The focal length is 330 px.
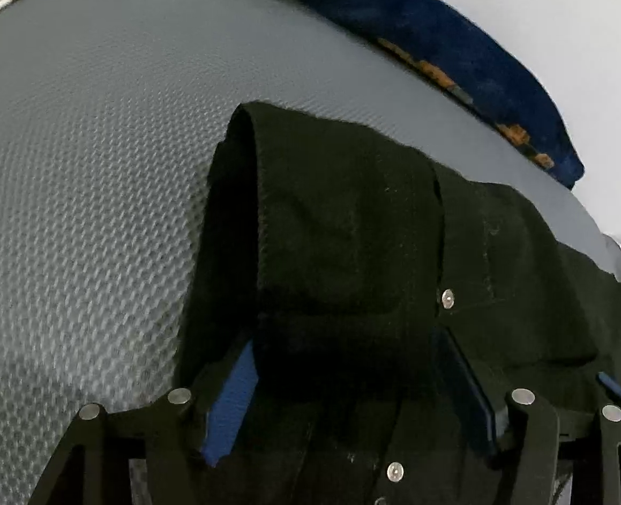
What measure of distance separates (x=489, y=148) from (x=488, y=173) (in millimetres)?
88

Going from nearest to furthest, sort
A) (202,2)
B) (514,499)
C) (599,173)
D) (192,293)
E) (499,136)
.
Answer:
1. (514,499)
2. (192,293)
3. (202,2)
4. (499,136)
5. (599,173)

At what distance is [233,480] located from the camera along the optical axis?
10.5 centimetres

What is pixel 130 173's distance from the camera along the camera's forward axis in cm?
15.9

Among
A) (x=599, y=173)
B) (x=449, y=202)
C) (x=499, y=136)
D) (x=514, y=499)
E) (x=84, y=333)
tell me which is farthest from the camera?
(x=599, y=173)

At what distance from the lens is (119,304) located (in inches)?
5.01

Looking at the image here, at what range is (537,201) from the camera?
421mm

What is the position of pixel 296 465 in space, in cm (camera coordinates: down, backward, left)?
(8.7, -11.7, 0.8)

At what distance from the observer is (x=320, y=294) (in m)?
0.13

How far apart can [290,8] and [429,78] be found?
239mm

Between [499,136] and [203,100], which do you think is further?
[499,136]

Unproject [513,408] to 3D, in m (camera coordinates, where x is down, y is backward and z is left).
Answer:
(0.040, -0.065, -0.049)

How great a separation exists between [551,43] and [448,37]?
0.850ft

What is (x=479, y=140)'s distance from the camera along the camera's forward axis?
1.361 ft

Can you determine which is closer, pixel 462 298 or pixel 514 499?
pixel 514 499

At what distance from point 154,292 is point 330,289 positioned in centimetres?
7.9

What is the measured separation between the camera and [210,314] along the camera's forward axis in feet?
0.45

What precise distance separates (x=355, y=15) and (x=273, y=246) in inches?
16.74

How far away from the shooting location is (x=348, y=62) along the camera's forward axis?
1.134 feet

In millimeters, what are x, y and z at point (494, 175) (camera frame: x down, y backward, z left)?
(-100, -376, -237)

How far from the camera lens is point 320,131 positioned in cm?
15.3

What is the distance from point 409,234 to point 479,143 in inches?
13.96

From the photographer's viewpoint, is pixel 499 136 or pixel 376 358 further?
pixel 499 136
